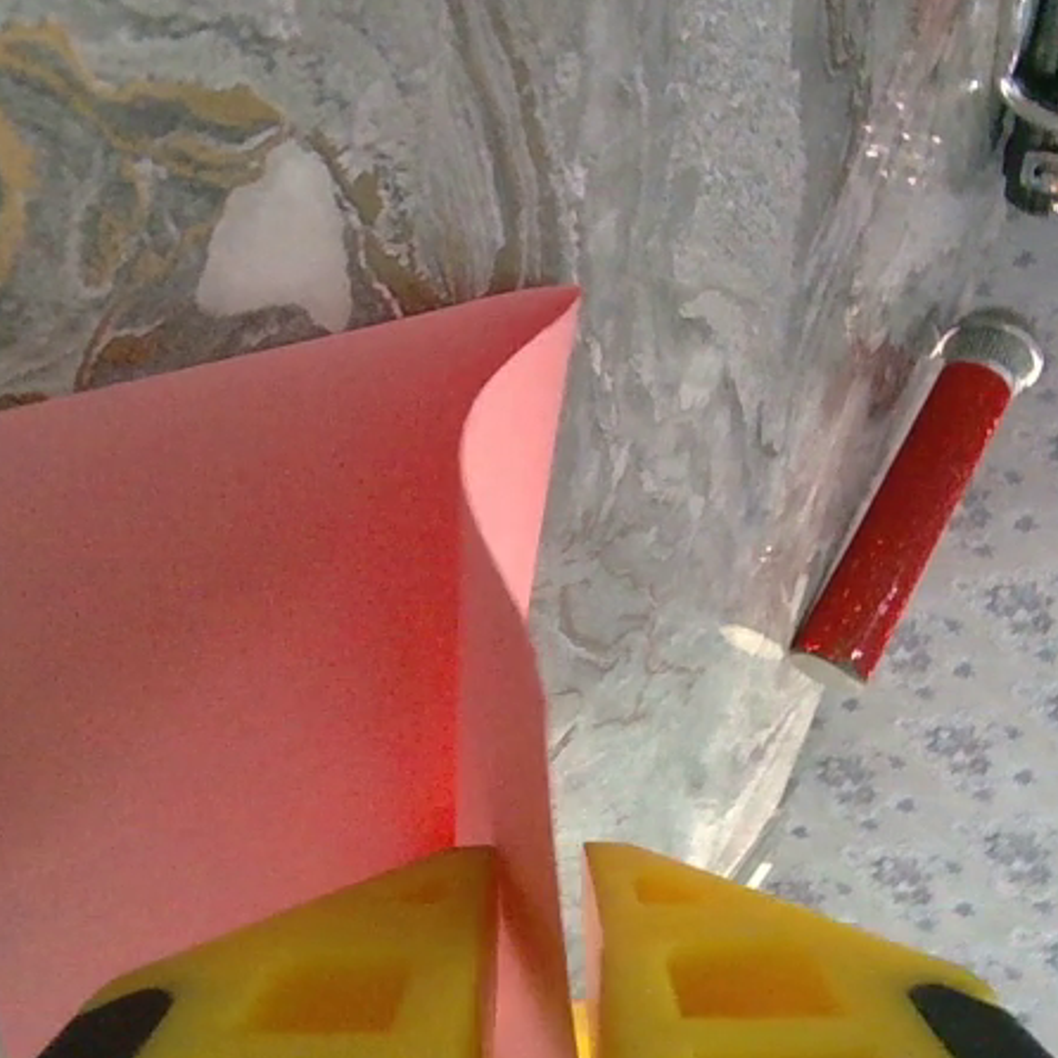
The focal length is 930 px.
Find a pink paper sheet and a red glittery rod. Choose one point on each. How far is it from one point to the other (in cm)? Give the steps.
Pink paper sheet: pixel (212, 601), depth ≈ 10.0 cm
Red glittery rod: pixel (992, 359), depth ≈ 48.8 cm
Gap in the image plane ≈ 30.0 cm
Depth gap = 48.8 − 10.0 = 38.8 cm
Total distance = √(gap in the image plane² + depth gap²) = √(30.0² + 38.8²) = 49.0 cm
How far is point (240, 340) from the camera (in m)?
0.093
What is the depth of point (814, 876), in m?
0.749
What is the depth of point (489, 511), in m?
0.141
